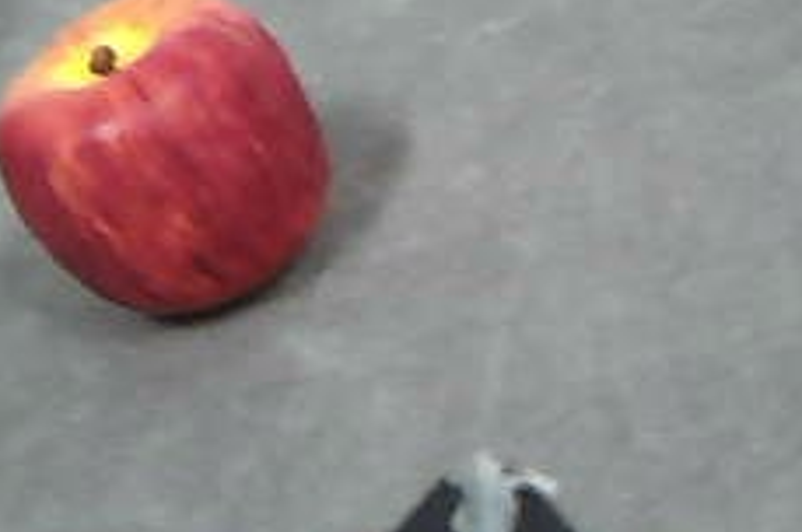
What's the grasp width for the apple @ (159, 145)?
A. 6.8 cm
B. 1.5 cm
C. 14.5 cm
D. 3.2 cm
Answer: A
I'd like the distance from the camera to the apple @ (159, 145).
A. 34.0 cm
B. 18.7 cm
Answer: A
